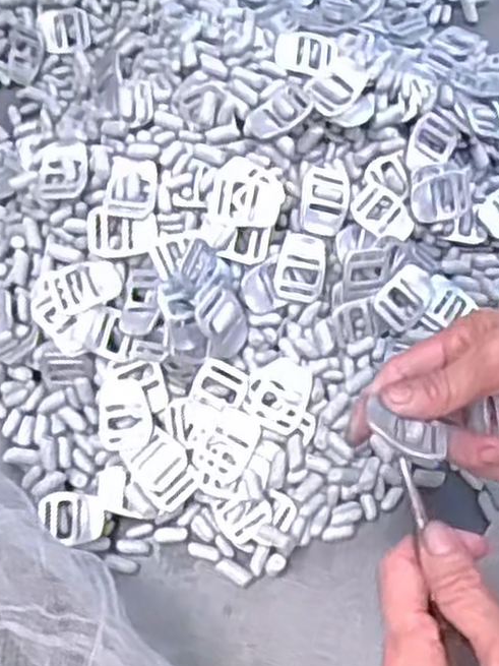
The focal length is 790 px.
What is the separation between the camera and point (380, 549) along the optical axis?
0.45 meters

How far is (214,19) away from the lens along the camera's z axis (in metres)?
0.52

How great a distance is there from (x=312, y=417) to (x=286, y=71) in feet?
0.68

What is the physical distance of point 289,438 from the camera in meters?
0.45

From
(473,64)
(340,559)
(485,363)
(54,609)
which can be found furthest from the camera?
(473,64)

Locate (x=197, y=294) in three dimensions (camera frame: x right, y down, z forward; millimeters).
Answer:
(-28, -21, 442)

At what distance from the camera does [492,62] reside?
550 millimetres

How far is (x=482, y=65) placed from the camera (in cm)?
54.6

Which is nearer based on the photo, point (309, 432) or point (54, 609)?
point (54, 609)

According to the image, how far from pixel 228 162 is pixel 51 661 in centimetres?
27.4

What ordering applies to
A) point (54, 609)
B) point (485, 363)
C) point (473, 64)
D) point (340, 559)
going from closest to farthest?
point (485, 363) < point (54, 609) < point (340, 559) < point (473, 64)

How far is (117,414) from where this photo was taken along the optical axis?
1.519 ft

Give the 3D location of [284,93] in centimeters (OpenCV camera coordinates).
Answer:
(2.1, -14.2, 46.6)

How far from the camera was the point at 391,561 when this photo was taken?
0.30 metres

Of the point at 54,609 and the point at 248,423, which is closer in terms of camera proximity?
the point at 54,609

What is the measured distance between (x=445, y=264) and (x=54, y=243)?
241 millimetres

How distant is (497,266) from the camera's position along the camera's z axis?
497 millimetres

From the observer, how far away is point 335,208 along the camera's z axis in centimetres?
46.8

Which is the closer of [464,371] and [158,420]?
[464,371]

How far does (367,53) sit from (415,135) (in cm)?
6.5

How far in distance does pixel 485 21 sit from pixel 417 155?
0.16 meters

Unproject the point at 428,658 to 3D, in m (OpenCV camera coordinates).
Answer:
(0.062, 0.113, 0.275)

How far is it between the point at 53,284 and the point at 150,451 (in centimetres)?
11.1
